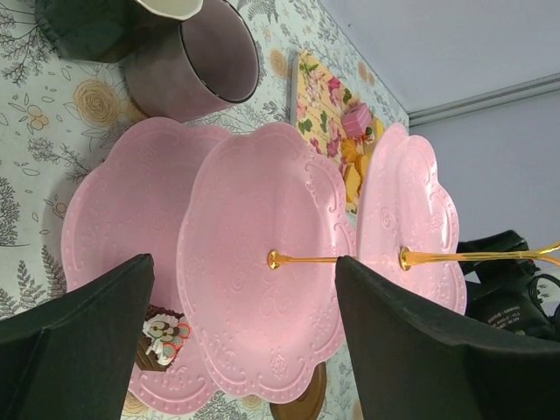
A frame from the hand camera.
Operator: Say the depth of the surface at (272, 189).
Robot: 281 mm
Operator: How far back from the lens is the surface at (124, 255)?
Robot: 289 mm
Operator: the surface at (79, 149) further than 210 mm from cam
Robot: yes
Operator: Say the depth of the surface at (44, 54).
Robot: 266 mm
